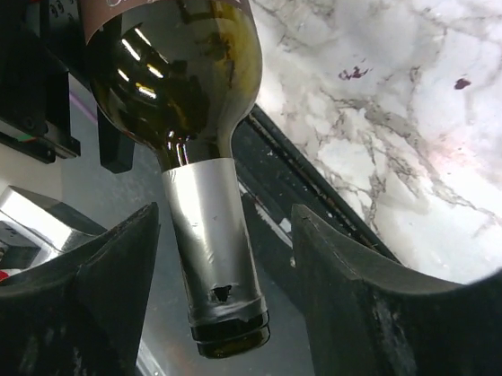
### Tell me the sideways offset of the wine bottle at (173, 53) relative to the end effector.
1.6 centimeters left, roughly.

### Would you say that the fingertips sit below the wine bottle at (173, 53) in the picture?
Yes.

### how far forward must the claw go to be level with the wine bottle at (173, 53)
Still 2.7 centimeters.

